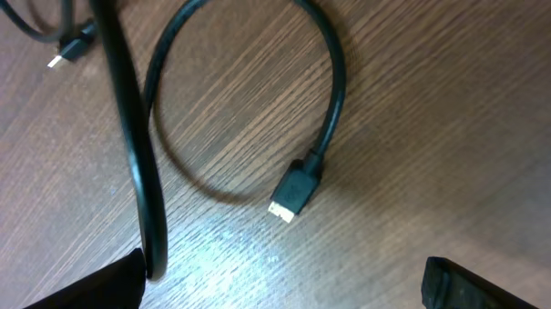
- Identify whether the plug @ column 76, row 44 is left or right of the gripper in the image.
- Going by the photo, left.
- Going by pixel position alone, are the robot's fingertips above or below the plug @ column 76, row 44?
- In the frame, the robot's fingertips are below the plug @ column 76, row 44.
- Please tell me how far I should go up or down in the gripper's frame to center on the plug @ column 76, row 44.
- Shift 63 millimetres up.
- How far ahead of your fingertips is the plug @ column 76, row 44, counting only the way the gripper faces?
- The plug @ column 76, row 44 is 116 millimetres ahead.
